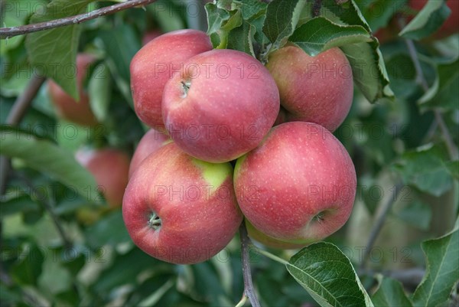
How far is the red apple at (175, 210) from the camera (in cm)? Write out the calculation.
Edges: (173, 142), (173, 263)
True size ≈ 7.5 cm
Size in pixels = 263 - 142 = 121 px
Focal length ≈ 1760 px
Distance from the camera = focal length · true size / size in pixels = 1760 · 7.5 / 121 = 109.1 cm
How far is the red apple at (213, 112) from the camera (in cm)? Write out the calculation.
Edges: (162, 106), (279, 106)
True size ≈ 7.1 cm
Size in pixels = 279 - 162 = 117 px
Distance from the camera = focal length · true size / size in pixels = 1760 · 7.1 / 117 = 106.8 cm
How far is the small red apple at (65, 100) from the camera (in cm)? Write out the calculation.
Edges: (80, 53), (83, 125)
True size ≈ 6.7 cm
Size in pixels = √((83 - 80)² + (125 - 53)²) = 72 px
Distance from the camera = focal length · true size / size in pixels = 1760 · 6.7 / 72 = 163.8 cm
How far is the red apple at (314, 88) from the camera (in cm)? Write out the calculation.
Edges: (266, 67), (351, 67)
True size ≈ 5.3 cm
Size in pixels = 351 - 266 = 85 px
Distance from the camera = focal length · true size / size in pixels = 1760 · 5.3 / 85 = 109.7 cm
